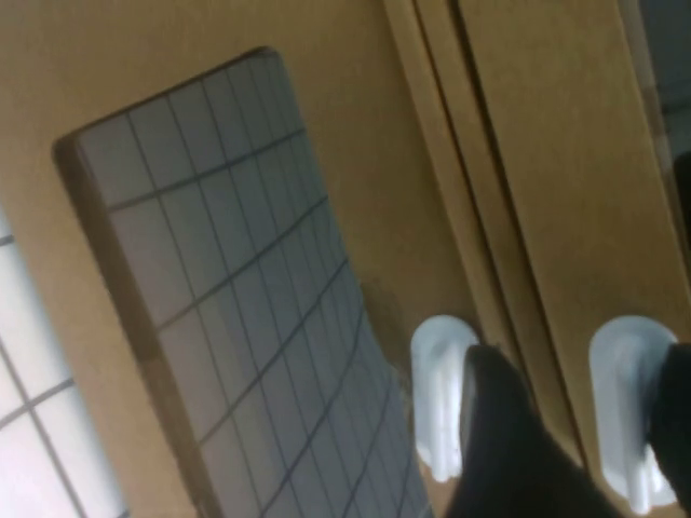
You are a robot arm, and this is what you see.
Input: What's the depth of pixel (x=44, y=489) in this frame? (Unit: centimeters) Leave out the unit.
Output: 19.9
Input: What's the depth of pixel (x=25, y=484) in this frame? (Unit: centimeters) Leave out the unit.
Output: 19.5
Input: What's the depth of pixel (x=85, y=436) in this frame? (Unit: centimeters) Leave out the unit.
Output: 21.3
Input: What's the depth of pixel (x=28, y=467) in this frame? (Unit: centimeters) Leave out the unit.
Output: 19.7
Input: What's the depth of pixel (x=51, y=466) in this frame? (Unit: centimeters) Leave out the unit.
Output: 20.2
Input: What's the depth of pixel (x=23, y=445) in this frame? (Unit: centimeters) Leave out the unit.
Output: 19.7
